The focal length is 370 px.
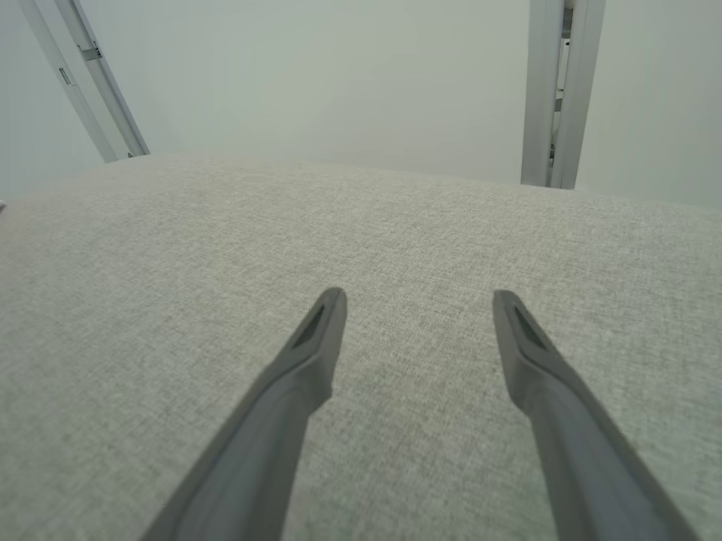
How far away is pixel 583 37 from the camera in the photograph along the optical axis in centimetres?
38.5

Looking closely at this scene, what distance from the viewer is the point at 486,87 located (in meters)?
0.475

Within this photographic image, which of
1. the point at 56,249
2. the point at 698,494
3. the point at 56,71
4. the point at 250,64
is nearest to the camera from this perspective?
the point at 698,494

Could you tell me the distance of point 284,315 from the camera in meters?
0.155

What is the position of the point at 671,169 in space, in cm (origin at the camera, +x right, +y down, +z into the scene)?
(37.7, -12.3, 40.3)

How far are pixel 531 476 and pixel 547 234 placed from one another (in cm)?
12.2

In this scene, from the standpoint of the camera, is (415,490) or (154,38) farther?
(154,38)

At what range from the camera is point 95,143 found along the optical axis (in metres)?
0.916

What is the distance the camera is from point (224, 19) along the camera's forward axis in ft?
2.087

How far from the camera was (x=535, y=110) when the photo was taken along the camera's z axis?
45.9 centimetres

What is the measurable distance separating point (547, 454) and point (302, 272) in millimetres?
132

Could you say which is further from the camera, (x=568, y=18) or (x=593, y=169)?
(x=593, y=169)

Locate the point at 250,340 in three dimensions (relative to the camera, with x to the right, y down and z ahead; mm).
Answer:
(-42, 27, 148)

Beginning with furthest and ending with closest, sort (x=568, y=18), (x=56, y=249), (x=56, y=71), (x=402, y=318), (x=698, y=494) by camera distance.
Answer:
(x=56, y=71) → (x=568, y=18) → (x=56, y=249) → (x=402, y=318) → (x=698, y=494)

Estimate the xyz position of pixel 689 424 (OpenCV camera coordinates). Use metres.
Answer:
(0.087, 0.041, 0.087)

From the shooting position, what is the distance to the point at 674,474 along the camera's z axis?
3.13 inches

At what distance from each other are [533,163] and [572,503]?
0.525 metres

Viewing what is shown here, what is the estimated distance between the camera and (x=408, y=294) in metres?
0.152

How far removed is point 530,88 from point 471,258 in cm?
39.8

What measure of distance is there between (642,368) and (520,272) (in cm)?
5.9

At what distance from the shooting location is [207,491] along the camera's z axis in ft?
0.192

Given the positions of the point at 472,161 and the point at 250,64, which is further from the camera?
the point at 250,64

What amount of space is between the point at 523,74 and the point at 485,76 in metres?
0.050
